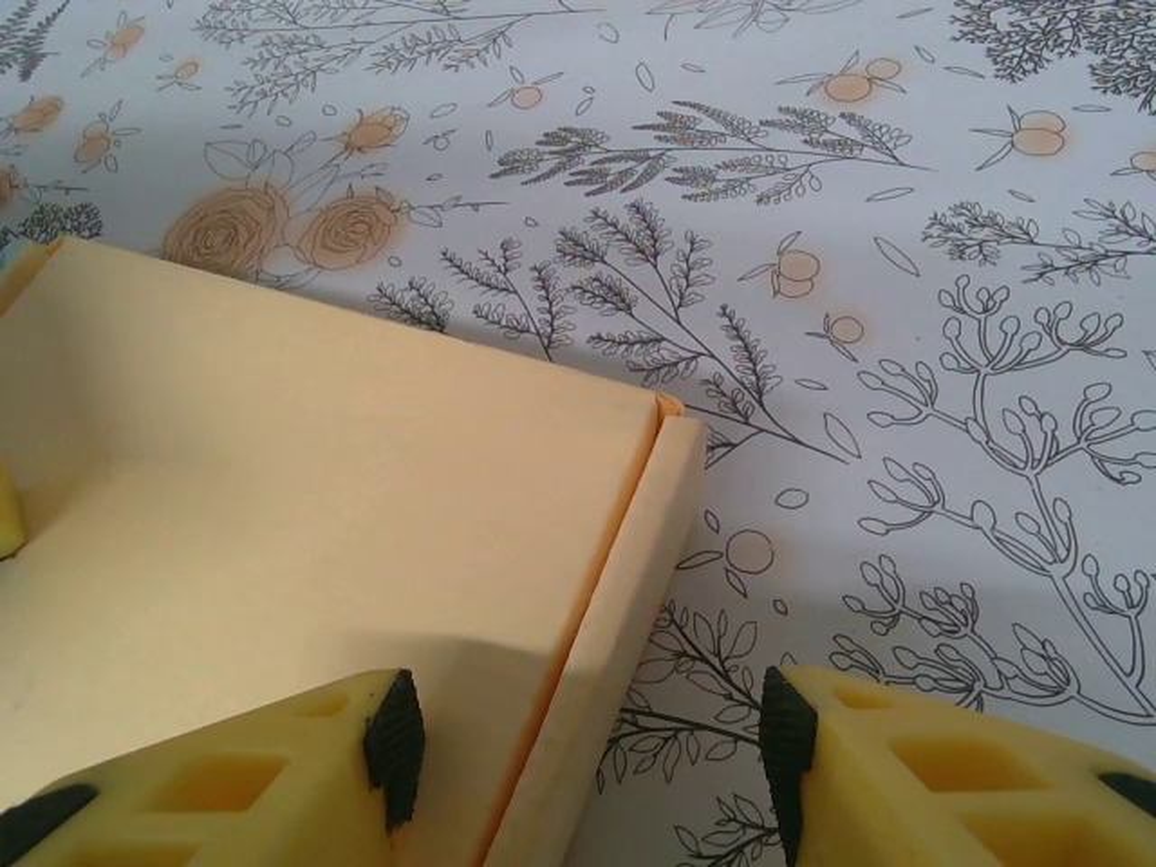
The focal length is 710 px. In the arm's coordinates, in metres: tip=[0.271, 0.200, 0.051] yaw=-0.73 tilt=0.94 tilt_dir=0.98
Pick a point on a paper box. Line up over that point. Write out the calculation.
Paper box: pixel (286, 495)
Spot straight below the gripper: (593, 702)
Offset right in the image: about -0.048 m
Offset up in the image: about 0.032 m
Image right, in the arm's axes = (cos(yaw), sin(yaw)) = (cos(-0.73), sin(-0.73)) = (0.745, -0.667)
Image up, in the arm's axes = (-sin(yaw), cos(yaw)) = (0.667, 0.745)
Move = offset right * image right + offset up * image up = -0.048 * (0.745, -0.667) + 0.032 * (0.667, 0.745) = (-0.014, 0.056) m
Goal = tip + move = (0.271, 0.200) + (-0.014, 0.056) = (0.257, 0.256) m
Distance to move = sqrt((-0.014)^2 + 0.056^2) = 0.058 m
Lined up to begin with (within 0.02 m)? 0.058 >= 0.02, so no
